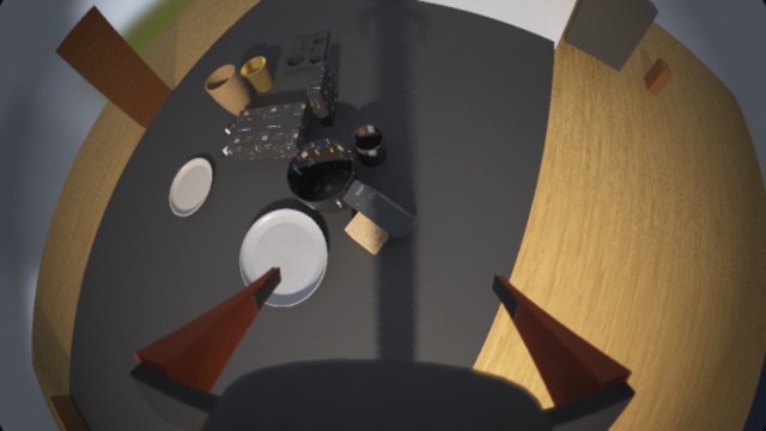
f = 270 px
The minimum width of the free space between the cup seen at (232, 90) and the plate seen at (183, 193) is 13 cm.
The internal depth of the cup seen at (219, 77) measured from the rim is 12 cm.
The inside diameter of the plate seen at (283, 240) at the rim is 17 cm.
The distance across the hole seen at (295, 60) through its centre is 5 cm.
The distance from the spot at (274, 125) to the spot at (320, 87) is 13 cm.
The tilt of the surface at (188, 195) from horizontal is 0 deg.
